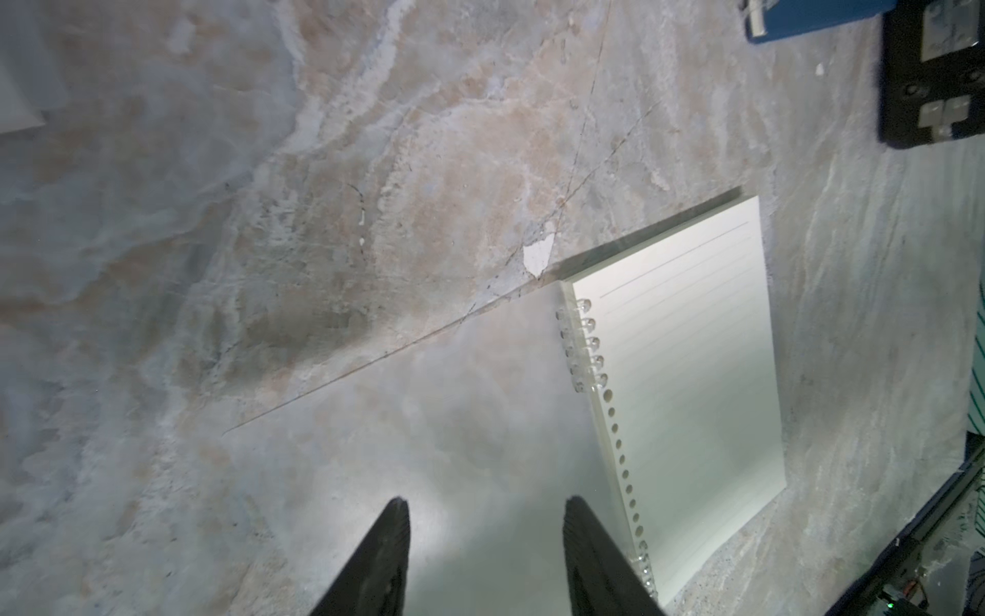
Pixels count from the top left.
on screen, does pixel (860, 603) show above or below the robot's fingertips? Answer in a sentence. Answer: Pixel (860, 603) appears below the robot's fingertips in the image.
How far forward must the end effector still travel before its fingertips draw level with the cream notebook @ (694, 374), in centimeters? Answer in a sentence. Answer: The cream notebook is 11.0 centimeters ahead.
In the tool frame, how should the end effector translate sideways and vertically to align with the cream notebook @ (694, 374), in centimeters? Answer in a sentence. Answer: You'd move 12.7 centimeters right and 4.0 centimeters down.
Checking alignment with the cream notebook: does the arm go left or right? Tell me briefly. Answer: Right for the cream notebook.
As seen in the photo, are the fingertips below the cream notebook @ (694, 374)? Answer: Yes.
